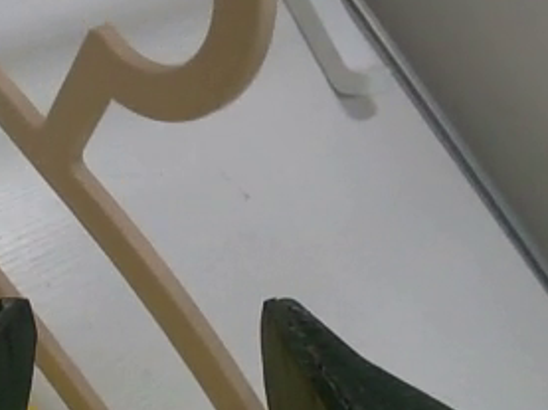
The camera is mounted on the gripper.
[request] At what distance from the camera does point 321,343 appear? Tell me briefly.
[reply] From the lens, point 321,343 is about 11.6 cm away.
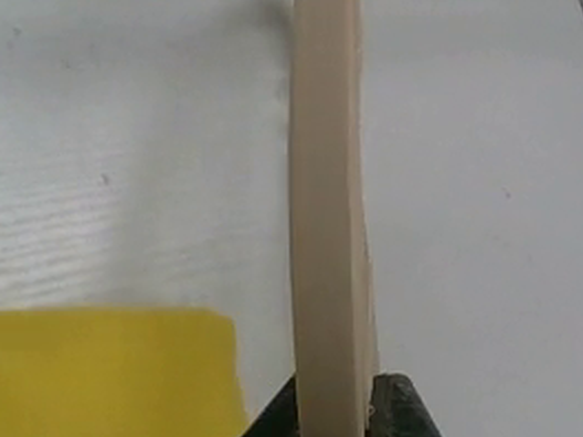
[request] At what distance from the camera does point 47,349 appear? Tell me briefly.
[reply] From the lens, point 47,349 is about 24.9 cm away.
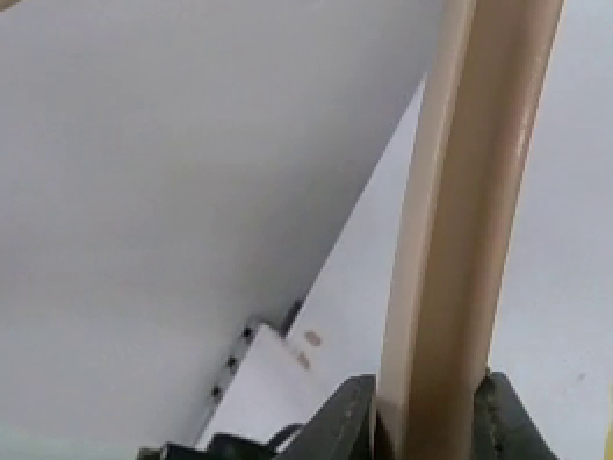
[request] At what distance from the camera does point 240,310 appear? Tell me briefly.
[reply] From the lens, point 240,310 is about 81.9 cm away.
